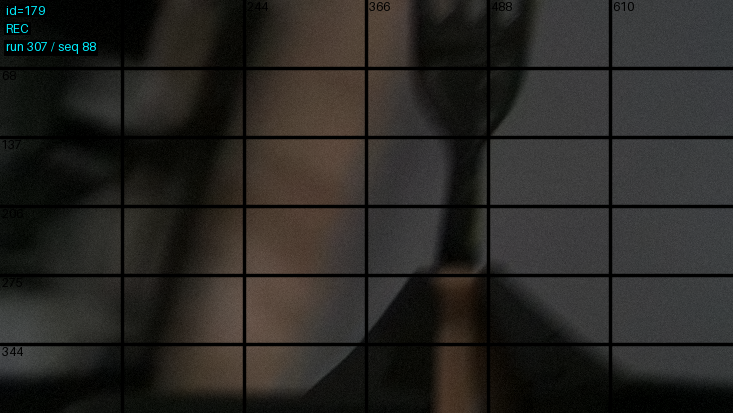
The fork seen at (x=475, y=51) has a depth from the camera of 9.8 cm.
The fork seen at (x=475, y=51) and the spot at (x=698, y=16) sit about 9.1 cm from each other.
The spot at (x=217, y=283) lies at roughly 33.1 cm from the camera.
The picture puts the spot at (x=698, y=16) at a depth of 14.2 cm.
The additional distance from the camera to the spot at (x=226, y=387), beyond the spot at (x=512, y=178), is 12.8 cm.
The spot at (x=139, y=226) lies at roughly 38.6 cm from the camera.
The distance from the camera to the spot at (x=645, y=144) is 14.8 cm.
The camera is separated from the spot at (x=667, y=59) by 14.6 cm.
